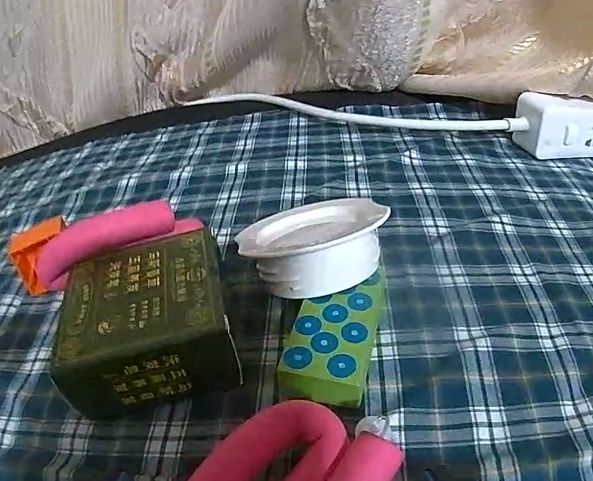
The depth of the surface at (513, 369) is 5.9in.
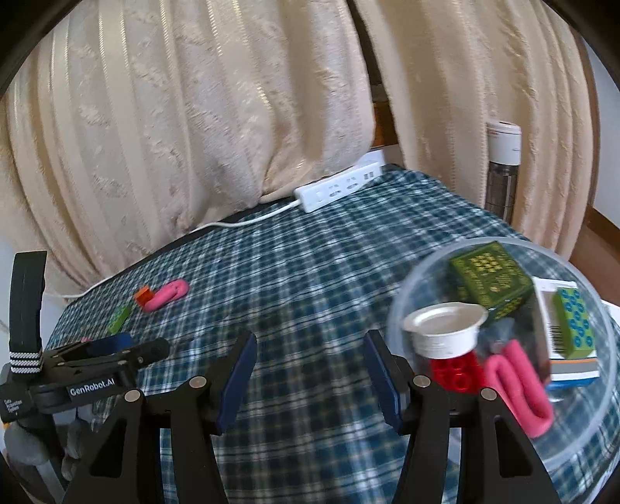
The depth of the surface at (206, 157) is 14.3in.
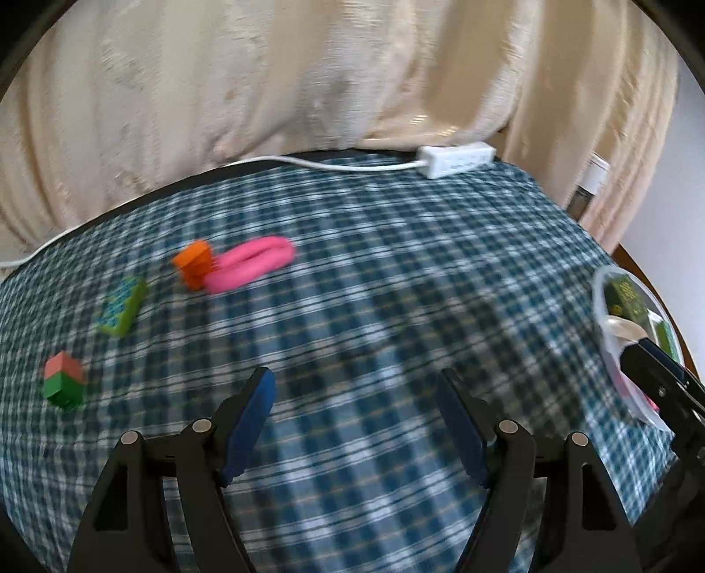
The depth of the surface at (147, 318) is 7.4in.
